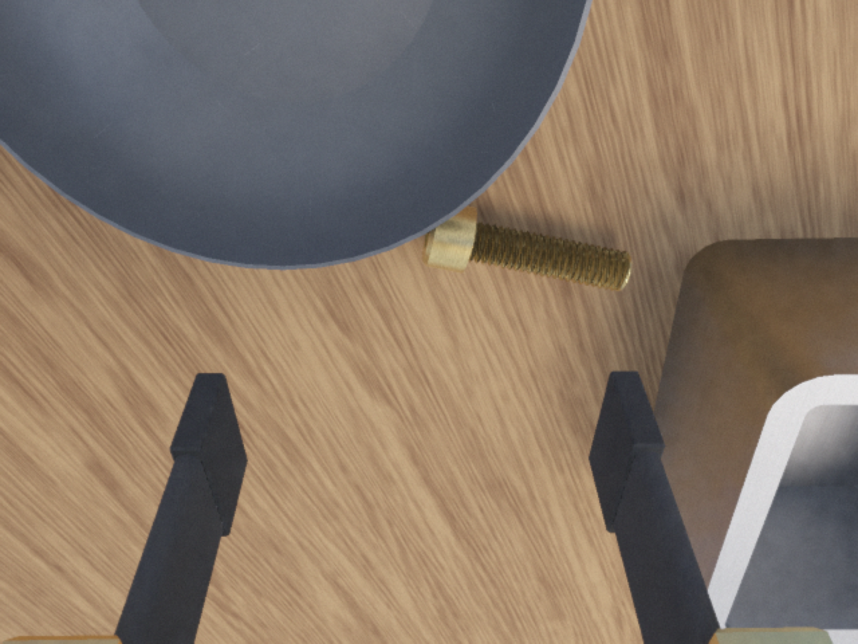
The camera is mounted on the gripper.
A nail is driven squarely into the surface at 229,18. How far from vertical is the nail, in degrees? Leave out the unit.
0
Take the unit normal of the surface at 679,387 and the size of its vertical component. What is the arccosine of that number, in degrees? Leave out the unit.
90
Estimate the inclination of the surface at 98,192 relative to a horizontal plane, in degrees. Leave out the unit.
85
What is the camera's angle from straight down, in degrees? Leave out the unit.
34
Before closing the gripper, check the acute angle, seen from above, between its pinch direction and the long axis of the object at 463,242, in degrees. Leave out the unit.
12
